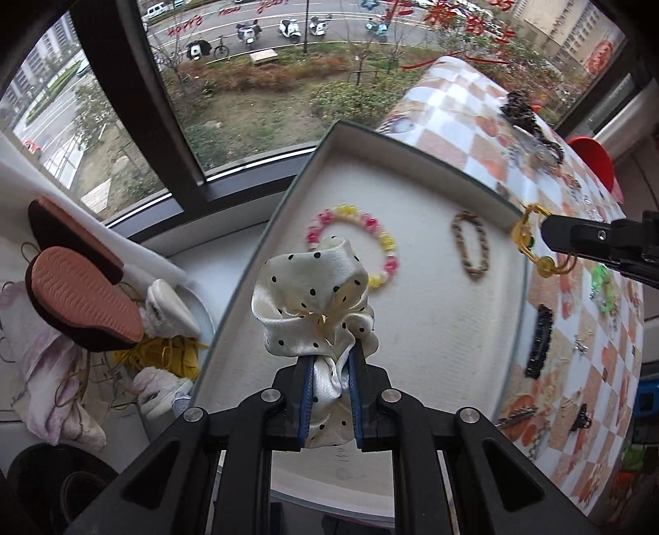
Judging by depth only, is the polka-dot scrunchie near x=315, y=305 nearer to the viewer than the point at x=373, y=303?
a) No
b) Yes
b)
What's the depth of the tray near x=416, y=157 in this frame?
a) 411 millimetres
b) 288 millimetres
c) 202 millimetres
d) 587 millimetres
c)
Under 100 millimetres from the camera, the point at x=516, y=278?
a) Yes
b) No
b)
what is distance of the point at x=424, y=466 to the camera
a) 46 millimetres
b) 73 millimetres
a)
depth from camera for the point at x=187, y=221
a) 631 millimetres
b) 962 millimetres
a)
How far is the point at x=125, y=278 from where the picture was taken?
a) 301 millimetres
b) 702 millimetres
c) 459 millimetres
c)
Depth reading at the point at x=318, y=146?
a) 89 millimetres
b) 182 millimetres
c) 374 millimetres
b)
